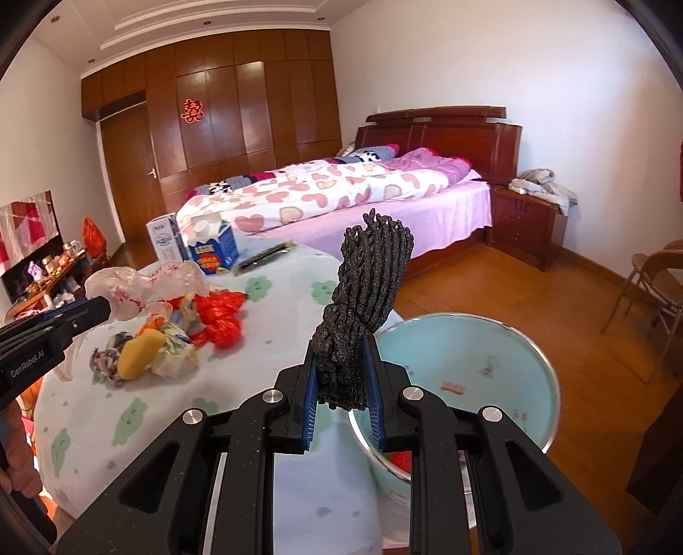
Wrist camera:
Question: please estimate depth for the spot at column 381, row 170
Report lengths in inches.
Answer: I'd estimate 65.0 in.

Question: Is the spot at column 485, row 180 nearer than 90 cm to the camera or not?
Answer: Nope

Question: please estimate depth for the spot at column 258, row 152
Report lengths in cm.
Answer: The depth is 310.8 cm.

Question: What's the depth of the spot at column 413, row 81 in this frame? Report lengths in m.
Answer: Close to 2.070 m.

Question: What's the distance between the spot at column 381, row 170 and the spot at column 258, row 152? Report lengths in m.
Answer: About 2.209 m, straight-line.

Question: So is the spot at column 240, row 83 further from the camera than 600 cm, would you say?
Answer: Nope

